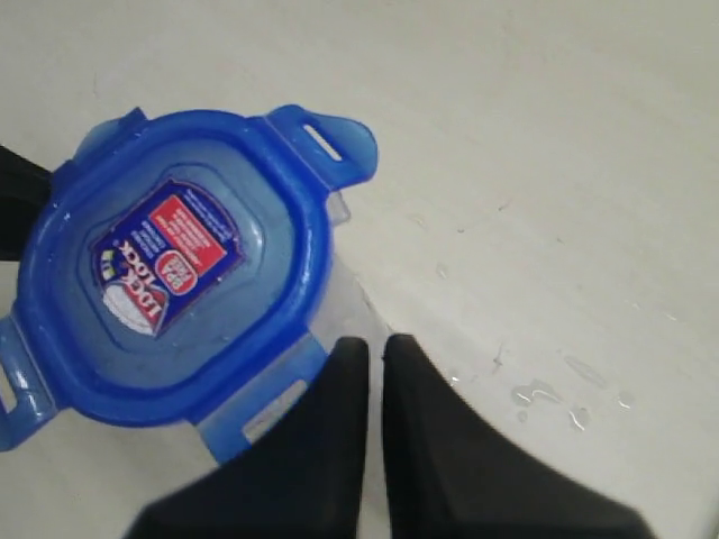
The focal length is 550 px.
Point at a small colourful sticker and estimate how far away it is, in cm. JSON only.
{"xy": [173, 247], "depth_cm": 14.7}
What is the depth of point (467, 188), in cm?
32.6
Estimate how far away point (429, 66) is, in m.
0.366
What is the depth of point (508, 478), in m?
0.064
